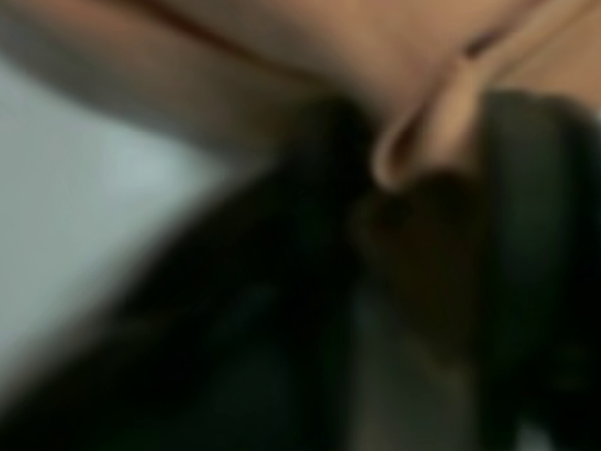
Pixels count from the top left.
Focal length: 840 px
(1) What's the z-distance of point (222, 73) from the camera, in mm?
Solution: around 110 mm
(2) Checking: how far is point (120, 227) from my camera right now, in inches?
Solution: around 4.5 in
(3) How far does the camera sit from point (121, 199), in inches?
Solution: around 4.5 in
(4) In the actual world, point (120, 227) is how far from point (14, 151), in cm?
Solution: around 1.8 cm
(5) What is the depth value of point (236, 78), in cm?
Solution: around 10.9 cm
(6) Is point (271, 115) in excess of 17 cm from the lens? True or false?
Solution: false
